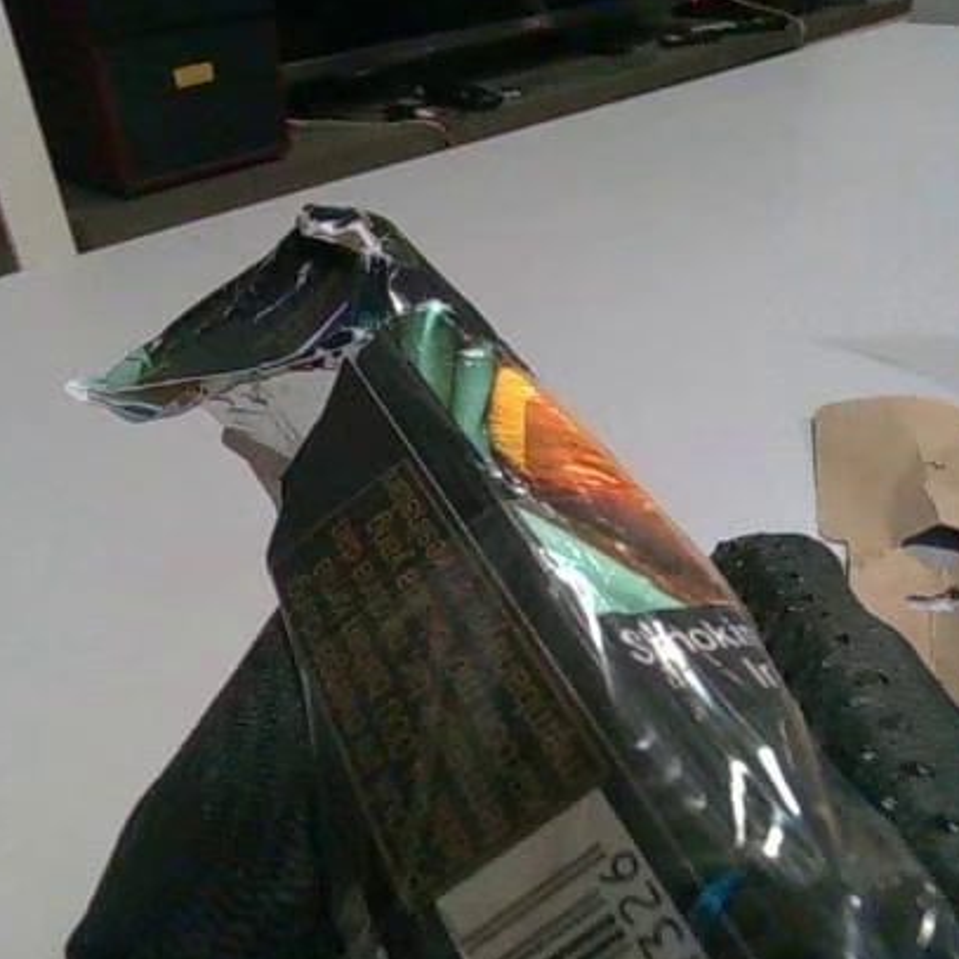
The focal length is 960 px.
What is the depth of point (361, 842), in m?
0.064
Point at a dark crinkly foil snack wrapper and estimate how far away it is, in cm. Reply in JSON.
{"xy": [597, 842], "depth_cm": 5.8}
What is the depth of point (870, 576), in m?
0.265
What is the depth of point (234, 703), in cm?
7.0
